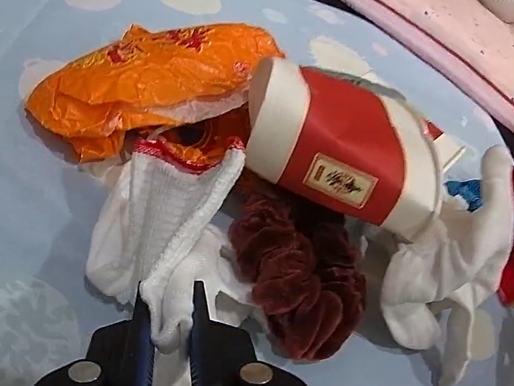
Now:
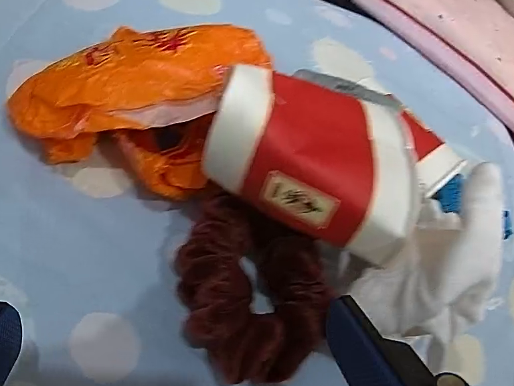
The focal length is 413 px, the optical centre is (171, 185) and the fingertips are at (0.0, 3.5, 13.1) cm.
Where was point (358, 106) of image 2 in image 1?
[374, 96]
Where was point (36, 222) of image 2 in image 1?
[69, 222]
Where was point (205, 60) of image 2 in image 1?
[226, 57]
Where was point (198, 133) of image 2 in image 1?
[219, 129]
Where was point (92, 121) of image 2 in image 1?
[125, 119]
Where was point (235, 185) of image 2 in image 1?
[276, 172]
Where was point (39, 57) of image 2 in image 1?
[50, 57]
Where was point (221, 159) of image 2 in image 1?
[265, 146]
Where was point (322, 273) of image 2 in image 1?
[356, 255]
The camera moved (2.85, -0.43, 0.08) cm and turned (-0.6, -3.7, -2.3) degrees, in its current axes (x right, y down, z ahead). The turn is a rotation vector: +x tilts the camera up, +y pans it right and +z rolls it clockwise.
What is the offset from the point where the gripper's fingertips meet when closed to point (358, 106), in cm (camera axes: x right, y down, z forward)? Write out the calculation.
Match in image 1: (374, 96)
Lens distortion: too large to triangulate
Depth: about 17.1 cm
Right of the camera: about 8.5 cm
Down from the camera: about -3.6 cm
From the fingertips = (right, down, depth) - fingertips = (8.5, -3.6, 17.1) - (0.0, 3.5, 13.1) = (8.5, -7.1, 4.0) cm
Would closing now pinch that exact spot? no
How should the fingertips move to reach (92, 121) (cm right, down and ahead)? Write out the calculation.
Match in image 1: (125, 119)
Lens distortion: small
Corrected for the turn = (125, 119) rotated by (0.6, 3.7, 2.3) degrees = (155, 114)
Shift in x = 155 - 92 = 63 px
Pixels from centre = 155 - 171 = -16 px
Depth = (focal length * move right - pixels from centre * move ahead) / shift = (413 * 2.85 - (-16) * 0.08) / 63 = (1177.05 - (-1.28)) / 63 = 1178.33 / 63 = 18.7 cm
Right of the camera = (x - centre x) * depth / focal length = (92 - 171) * 18.7 / 413 = -3.6 cm
Down from the camera = (y - centre y) * depth / focal length = (121 - 185) * 18.7 / 413 = -2.9 cm
From the fingertips = (right, down, depth) - fingertips = (-3.6, -2.9, 18.7) - (0.0, 3.5, 13.1) = (-3.6, -6.4, 5.6) cm
Would closing now pinch that exact spot? no
